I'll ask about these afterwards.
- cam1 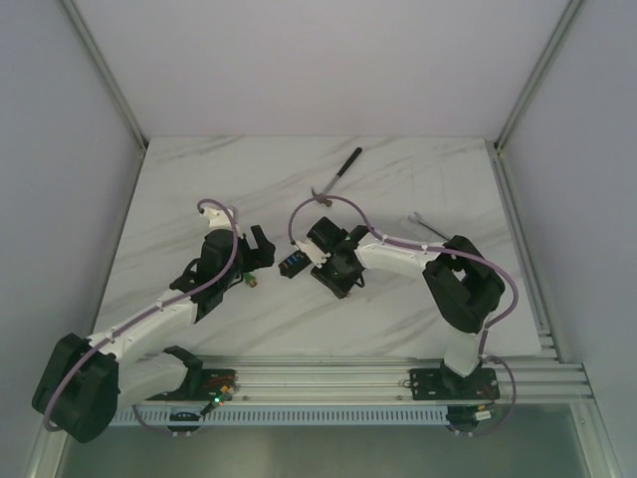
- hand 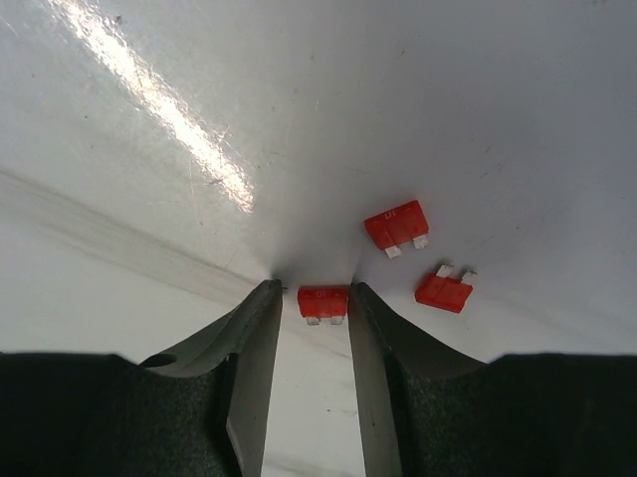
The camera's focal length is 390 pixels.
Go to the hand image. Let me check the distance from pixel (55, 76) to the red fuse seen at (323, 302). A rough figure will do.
Just about 4 inches.
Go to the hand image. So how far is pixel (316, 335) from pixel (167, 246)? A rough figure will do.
It comes to 3 inches.
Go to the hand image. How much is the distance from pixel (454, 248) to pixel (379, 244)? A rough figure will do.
Around 1 inch.
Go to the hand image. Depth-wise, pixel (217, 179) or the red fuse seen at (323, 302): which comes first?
Looks like pixel (217, 179).
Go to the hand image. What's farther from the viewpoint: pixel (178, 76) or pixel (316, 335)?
Pixel (316, 335) is farther.
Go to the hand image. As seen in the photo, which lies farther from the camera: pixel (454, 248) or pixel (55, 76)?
pixel (454, 248)
